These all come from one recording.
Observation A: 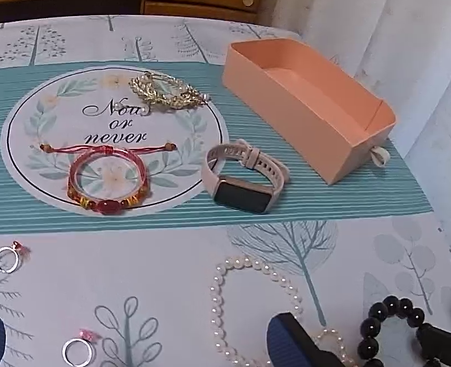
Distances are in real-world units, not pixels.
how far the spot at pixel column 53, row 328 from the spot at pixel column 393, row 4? The actual distance between the spot at pixel column 53, row 328 and the spot at pixel column 393, row 4 is close to 0.649 meters.
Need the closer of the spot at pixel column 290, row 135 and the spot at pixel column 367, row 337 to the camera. Between the spot at pixel column 290, row 135 and the spot at pixel column 367, row 337, the one that comes first in depth is the spot at pixel column 367, row 337.
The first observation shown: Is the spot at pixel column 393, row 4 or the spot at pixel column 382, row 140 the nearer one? Between the spot at pixel column 382, row 140 and the spot at pixel column 393, row 4, the nearer to the camera turns out to be the spot at pixel column 382, row 140.
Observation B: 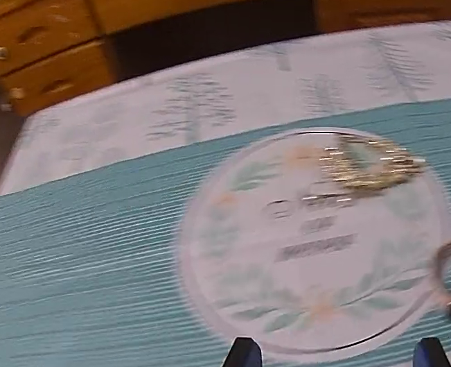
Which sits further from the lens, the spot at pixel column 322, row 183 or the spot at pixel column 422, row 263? Measured from the camera, the farther of the spot at pixel column 422, row 263 and the spot at pixel column 322, row 183 is the spot at pixel column 322, row 183.
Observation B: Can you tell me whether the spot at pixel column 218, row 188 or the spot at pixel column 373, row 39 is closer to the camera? Weighing the spot at pixel column 218, row 188 against the spot at pixel column 373, row 39 for camera distance, the nearer is the spot at pixel column 218, row 188.
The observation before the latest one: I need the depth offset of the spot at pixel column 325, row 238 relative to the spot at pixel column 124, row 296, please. The depth of the spot at pixel column 325, row 238 exceeds that of the spot at pixel column 124, row 296 by 0.075 meters.
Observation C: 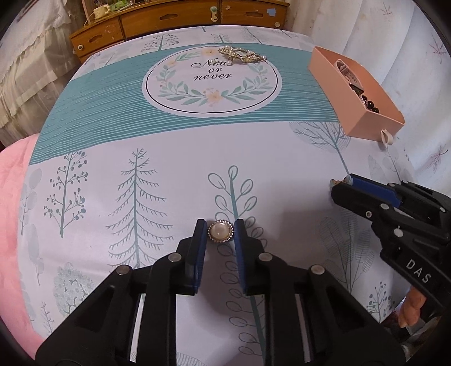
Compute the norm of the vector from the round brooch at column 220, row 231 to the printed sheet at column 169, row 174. The actual distance between the round brooch at column 220, row 231 and the printed sheet at column 169, row 174 is close to 0.066 meters.
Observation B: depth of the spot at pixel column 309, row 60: The spot at pixel column 309, row 60 appears at a camera distance of 0.444 meters.
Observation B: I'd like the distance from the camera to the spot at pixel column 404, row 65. The spot at pixel column 404, row 65 has a depth from the camera of 0.403 meters.
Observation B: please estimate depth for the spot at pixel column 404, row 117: As far as I can tell, the spot at pixel column 404, row 117 is 0.347 meters from the camera.
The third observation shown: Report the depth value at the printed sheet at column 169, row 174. The z-distance from the camera to the printed sheet at column 169, row 174 is 0.147 meters.
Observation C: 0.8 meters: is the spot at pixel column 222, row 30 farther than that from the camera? no
